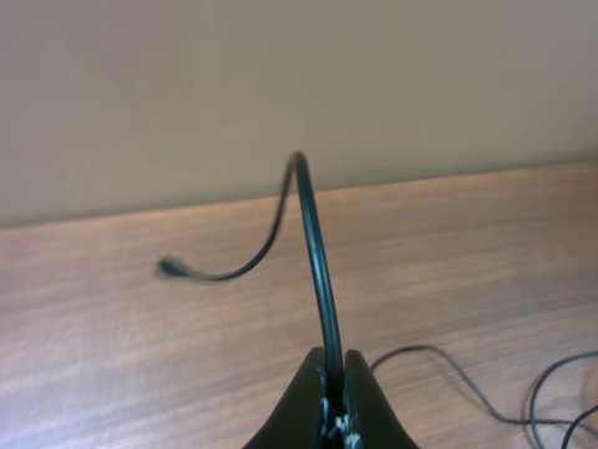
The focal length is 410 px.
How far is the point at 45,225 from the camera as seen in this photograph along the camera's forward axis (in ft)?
1.68

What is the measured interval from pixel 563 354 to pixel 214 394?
0.38m

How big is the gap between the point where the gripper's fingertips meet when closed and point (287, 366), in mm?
339

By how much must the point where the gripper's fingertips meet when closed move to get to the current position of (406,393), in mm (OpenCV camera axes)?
(101, 137, 304)

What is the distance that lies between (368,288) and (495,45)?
316 millimetres

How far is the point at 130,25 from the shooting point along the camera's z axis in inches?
14.05

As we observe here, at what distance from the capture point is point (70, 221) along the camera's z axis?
1.694 feet

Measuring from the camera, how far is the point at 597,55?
0.48 metres

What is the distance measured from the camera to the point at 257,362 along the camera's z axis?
41.7cm

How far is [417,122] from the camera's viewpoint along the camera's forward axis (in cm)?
51.5

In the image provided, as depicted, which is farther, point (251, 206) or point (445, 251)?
point (251, 206)

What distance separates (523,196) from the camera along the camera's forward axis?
1.874 ft

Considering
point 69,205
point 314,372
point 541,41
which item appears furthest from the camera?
point 69,205

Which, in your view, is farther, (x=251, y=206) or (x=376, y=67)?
(x=251, y=206)

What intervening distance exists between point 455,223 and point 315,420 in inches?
20.43

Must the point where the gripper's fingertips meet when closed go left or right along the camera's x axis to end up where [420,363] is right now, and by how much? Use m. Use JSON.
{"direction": "right", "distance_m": 0.121}

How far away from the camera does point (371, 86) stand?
0.46 m

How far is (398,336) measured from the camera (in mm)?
436

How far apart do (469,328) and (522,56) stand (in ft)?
1.08

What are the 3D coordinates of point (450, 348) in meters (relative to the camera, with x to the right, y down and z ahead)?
(0.167, 0.136, 0.428)

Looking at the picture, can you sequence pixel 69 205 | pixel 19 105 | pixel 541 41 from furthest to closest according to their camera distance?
1. pixel 69 205
2. pixel 541 41
3. pixel 19 105

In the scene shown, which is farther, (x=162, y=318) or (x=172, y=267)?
(x=172, y=267)

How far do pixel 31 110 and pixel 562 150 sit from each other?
2.337ft

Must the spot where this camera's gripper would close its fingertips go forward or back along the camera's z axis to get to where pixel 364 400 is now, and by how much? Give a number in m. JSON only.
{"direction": "back", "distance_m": 0.028}

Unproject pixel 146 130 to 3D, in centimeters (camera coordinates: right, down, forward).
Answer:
(-16.0, -10.0, 44.6)

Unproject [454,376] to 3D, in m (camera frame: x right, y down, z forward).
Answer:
(0.164, 0.160, 0.410)

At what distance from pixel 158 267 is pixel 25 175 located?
0.17 metres
